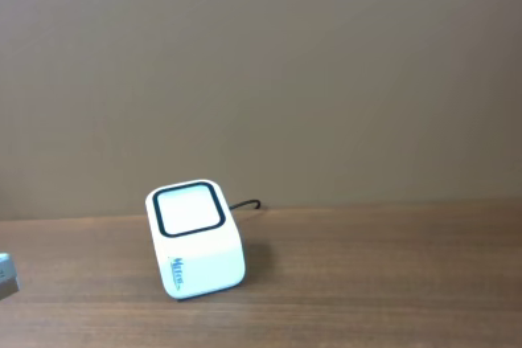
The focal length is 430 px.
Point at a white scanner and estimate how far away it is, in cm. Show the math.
Position in the image: (192, 222)
Edge pixels: (155, 246), (237, 229)
Apparent size = √((237 - 155)² + (246 - 229)²) = 84 px
Actual size ≈ 8.6 cm
Depth = focal length × actual size / apparent size = 430 × 8.6 / 84 = 44.0 cm
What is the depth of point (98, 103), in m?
0.608
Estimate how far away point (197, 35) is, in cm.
54.4
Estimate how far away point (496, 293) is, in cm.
40.1
